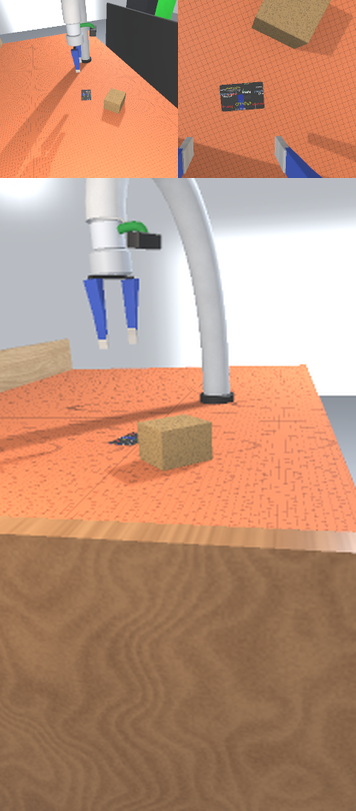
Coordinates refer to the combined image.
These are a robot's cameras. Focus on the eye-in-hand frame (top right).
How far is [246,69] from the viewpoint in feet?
1.025

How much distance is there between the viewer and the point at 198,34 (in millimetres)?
287

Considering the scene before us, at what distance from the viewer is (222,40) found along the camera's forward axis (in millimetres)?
298

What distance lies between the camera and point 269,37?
315 millimetres

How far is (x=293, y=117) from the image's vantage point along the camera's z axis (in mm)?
342

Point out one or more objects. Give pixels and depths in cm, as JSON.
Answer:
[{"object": "card", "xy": [241, 96], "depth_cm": 31.5}, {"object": "box", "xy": [291, 9], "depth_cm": 25.6}]

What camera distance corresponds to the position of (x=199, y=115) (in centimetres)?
30.3

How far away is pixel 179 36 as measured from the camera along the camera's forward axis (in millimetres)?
280
